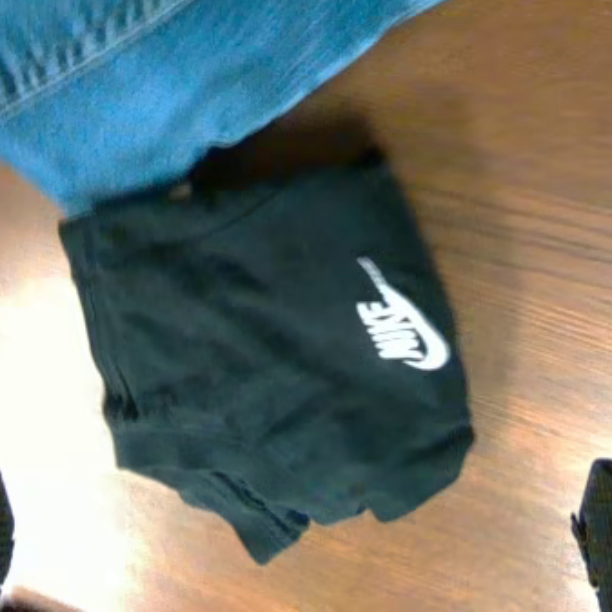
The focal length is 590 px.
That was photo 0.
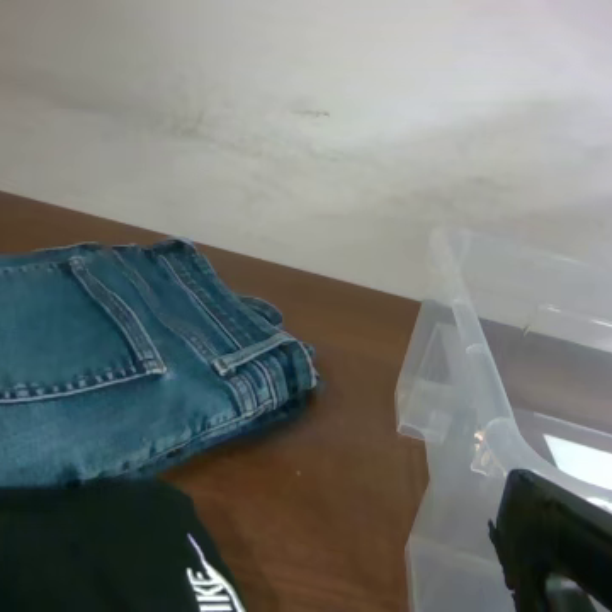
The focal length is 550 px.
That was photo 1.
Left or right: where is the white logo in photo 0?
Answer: right
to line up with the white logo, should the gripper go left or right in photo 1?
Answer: left
